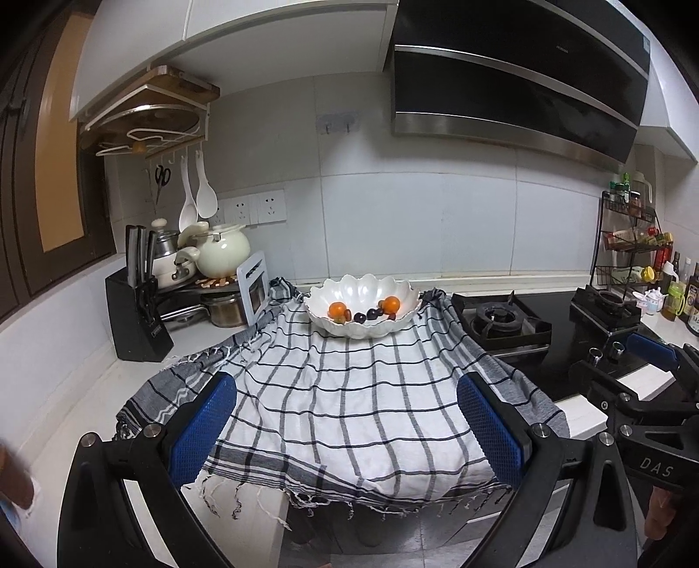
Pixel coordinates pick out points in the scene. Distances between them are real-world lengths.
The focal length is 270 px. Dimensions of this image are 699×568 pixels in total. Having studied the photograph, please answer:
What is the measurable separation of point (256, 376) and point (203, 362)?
133 mm

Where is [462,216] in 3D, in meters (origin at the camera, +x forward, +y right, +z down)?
(0.707, 0.339, -0.235)

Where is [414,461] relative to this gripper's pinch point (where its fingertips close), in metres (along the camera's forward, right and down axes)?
(0.172, 0.091, 0.186)

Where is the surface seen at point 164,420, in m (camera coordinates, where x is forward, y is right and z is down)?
(0.365, -0.328, 0.224)

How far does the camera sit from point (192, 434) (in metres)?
0.073

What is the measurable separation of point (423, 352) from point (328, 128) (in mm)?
614

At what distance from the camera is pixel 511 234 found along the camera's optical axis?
71.7 centimetres

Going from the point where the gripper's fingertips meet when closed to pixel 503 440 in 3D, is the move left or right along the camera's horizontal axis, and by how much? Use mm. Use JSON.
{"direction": "right", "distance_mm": 53}

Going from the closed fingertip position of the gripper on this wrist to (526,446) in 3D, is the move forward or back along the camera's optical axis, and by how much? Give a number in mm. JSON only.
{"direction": "back", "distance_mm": 71}

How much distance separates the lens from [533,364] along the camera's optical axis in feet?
1.438

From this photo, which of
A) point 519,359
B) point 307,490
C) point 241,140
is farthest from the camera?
point 241,140

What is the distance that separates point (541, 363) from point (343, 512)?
1.535 ft

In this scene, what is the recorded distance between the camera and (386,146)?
64.0cm

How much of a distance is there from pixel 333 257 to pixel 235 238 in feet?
0.943

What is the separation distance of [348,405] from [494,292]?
619 millimetres

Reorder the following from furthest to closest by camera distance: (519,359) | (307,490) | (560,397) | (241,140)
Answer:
(241,140), (519,359), (560,397), (307,490)

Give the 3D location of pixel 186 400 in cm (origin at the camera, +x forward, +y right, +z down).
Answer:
(42.3, -30.6, 19.8)

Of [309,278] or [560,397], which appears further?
[309,278]

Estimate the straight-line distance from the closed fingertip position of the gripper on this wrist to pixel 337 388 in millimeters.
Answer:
350

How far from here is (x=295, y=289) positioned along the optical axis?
2.581 feet

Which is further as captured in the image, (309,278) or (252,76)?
(309,278)

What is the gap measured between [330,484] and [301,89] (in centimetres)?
87.0

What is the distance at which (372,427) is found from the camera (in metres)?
0.369

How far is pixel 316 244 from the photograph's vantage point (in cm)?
76.4

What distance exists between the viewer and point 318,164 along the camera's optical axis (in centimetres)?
66.9

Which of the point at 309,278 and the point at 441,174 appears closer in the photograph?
the point at 441,174

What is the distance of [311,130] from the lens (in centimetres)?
62.7
